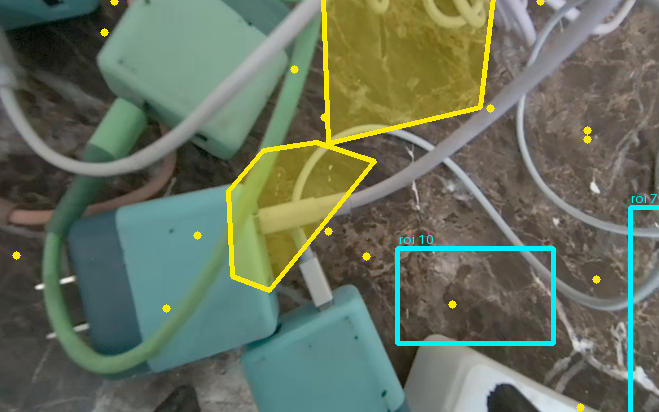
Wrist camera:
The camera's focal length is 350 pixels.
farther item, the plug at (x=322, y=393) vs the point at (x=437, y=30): the point at (x=437, y=30)
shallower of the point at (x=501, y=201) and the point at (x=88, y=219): the point at (x=88, y=219)
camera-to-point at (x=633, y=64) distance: 7.4 in
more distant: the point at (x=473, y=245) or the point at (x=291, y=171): the point at (x=473, y=245)
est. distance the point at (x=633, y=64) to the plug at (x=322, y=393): 8.9 in
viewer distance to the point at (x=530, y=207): 6.4 in
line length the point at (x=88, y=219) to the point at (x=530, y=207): 6.7 in
